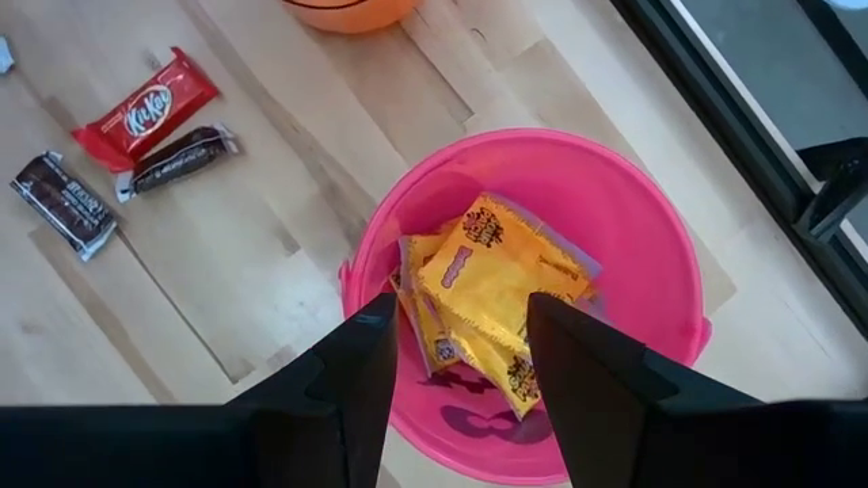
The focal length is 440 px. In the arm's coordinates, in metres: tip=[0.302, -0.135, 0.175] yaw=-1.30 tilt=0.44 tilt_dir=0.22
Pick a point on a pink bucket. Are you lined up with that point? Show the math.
Pink bucket: pixel (540, 167)
Going straight down, the gripper lands at: (447, 294)
Gap right in the image ≈ 0.041 m
Gap up in the image ≈ 0.060 m
Image right, in the arm's axes = (cos(yaw), sin(yaw)) = (cos(-1.30), sin(-1.30)) = (0.267, -0.964)
Image up, in the arm's axes = (-sin(yaw), cos(yaw)) = (0.964, 0.267)
Move = gap right * image right + gap up * image up = 0.041 * (0.267, -0.964) + 0.060 * (0.964, 0.267) = (0.069, -0.024) m
New position = tip + move = (0.302, -0.135) + (0.069, -0.024) = (0.371, -0.159) m
Distance to move = sqrt(0.069^2 + (-0.024)^2) = 0.073 m
Lined up (within 0.02 m)? 0.073 >= 0.02, so no
